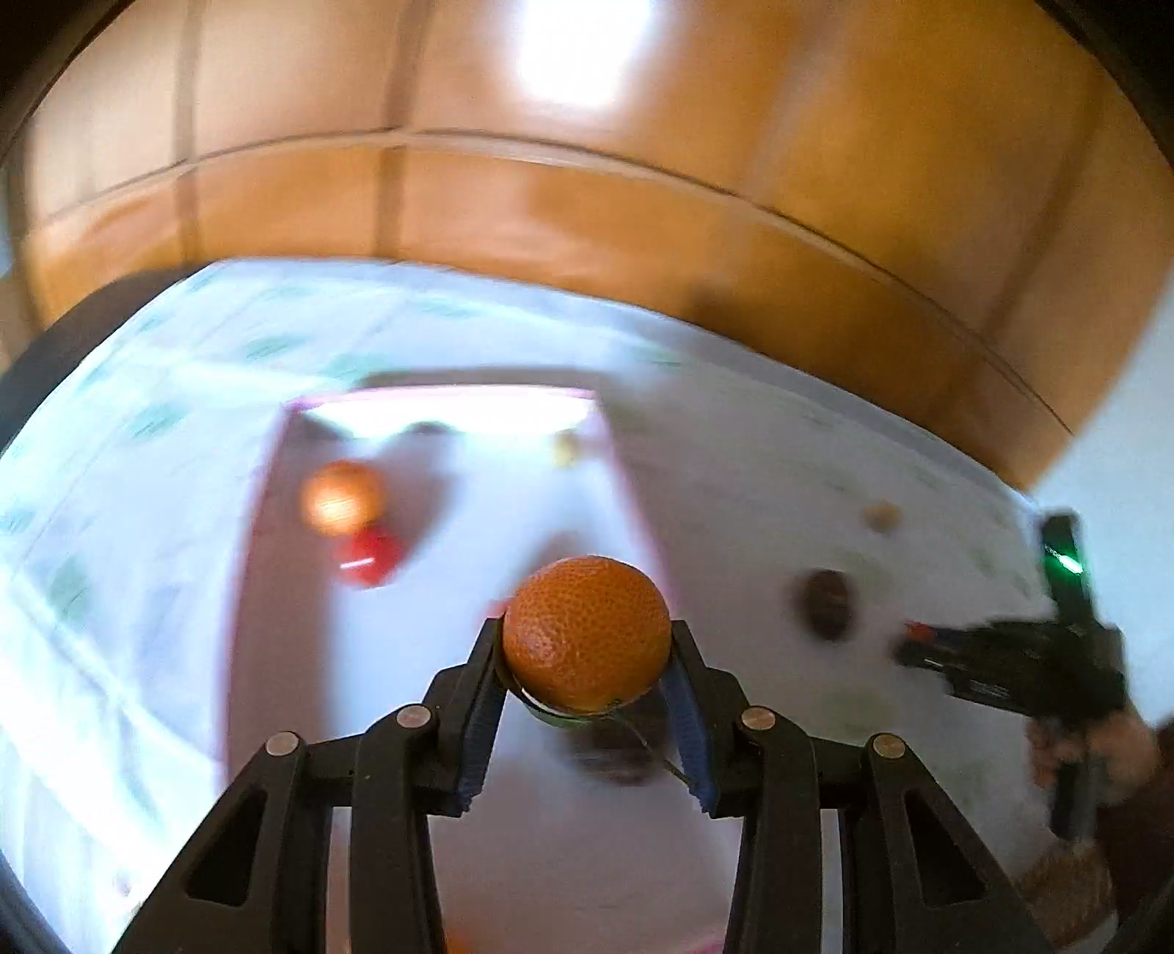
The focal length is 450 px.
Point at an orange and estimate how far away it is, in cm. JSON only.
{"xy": [585, 641], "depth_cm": 9.3}
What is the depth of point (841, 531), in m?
0.31
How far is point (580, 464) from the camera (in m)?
0.26
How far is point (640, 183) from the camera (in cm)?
36.0
